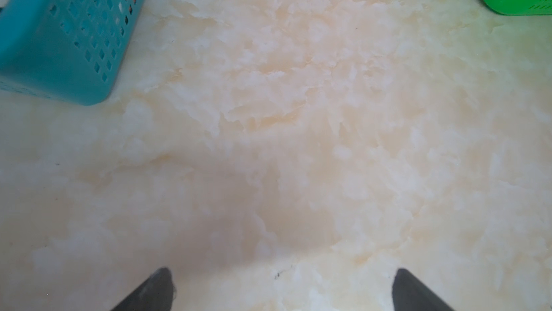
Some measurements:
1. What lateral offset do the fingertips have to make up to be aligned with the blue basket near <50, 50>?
0.123 m left
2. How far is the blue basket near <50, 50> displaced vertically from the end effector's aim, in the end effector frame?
0.079 m up
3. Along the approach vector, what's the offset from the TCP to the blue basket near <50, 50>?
about 0.072 m
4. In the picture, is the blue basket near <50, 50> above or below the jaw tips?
above
